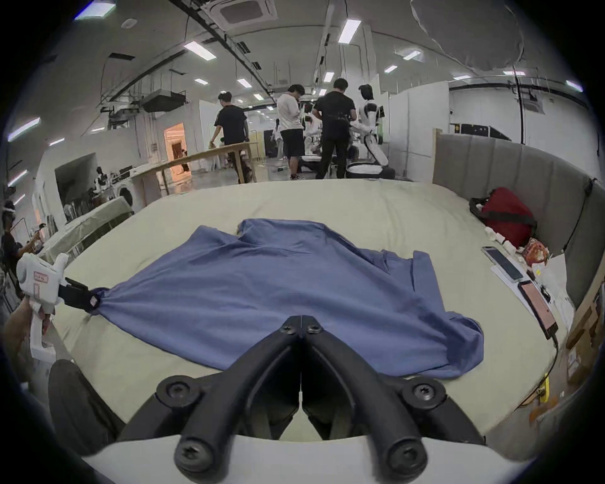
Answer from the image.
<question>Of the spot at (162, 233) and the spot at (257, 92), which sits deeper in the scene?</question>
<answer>The spot at (257, 92).</answer>
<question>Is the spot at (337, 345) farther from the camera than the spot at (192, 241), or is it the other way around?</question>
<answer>The spot at (192, 241).</answer>
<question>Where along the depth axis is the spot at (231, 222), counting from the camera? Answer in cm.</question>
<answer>52.9 cm.</answer>
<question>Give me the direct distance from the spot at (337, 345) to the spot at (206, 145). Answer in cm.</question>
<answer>757.0 cm.</answer>
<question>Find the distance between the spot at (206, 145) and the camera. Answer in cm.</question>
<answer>553.0 cm.</answer>
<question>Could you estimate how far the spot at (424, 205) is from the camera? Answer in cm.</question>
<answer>57.3 cm.</answer>
